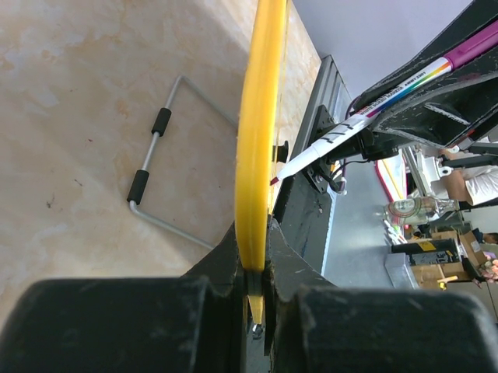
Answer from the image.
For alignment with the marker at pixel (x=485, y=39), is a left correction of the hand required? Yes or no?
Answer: No.
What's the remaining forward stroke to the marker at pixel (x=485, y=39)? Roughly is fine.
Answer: ~10 cm.
